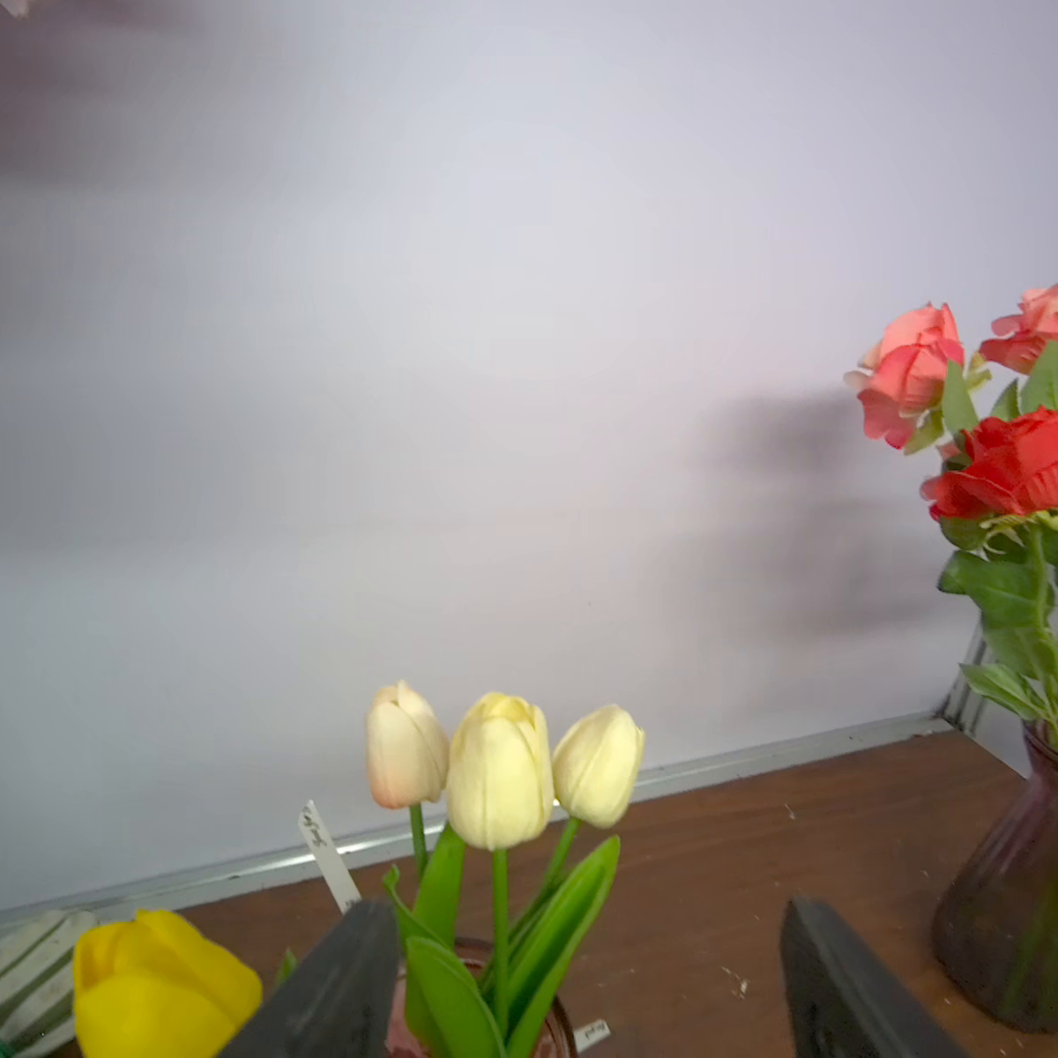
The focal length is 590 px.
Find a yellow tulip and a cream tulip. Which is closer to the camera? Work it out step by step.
Yellow tulip: pixel (502, 755), depth ≈ 18.6 cm
Cream tulip: pixel (407, 736), depth ≈ 22.3 cm
Depths: 18.6 < 22.3
Closer: yellow tulip
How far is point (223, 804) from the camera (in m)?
0.512
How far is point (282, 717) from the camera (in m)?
0.497
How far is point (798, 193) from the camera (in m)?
0.453
